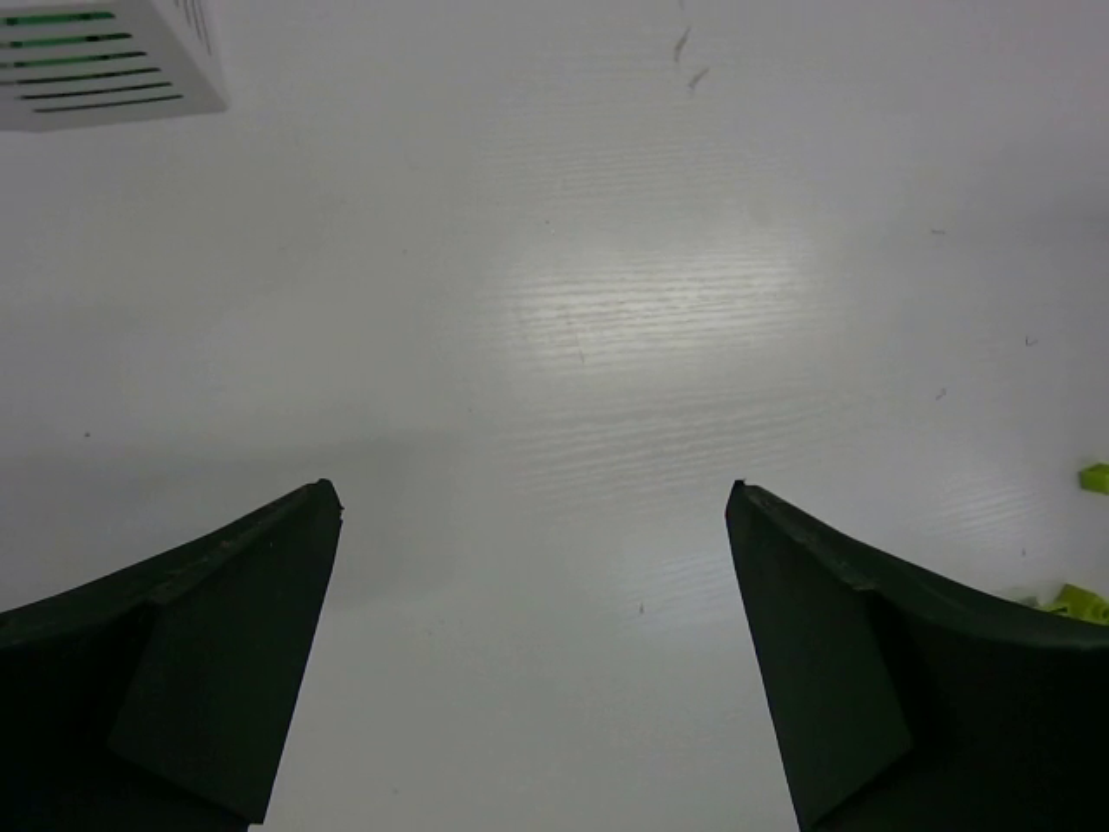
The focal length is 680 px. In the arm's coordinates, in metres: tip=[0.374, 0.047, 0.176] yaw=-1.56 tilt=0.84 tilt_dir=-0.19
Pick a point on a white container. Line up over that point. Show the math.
White container: at (82, 65)
Going straight down, the gripper lands at: (468, 440)
Offset right in the image ≈ -0.126 m
Offset up in the image ≈ 0.128 m
Image right, in the arm's axes = (cos(yaw), sin(yaw)) = (cos(-1.56), sin(-1.56)) = (0.011, -1.000)
Image up, in the arm's axes = (-sin(yaw), cos(yaw)) = (1.000, 0.011)
Move = offset right × image right + offset up × image up = -0.126 × (0.011, -1.000) + 0.128 × (1.000, 0.011) = (0.127, 0.127) m
Target = tip + move = (0.374, 0.047) + (0.127, 0.127) = (0.501, 0.174) m
Length of the move = √(0.127² + 0.127²) = 0.180 m
Lined up to begin with (within 0.02 m)? 0.180 ≥ 0.02, so no
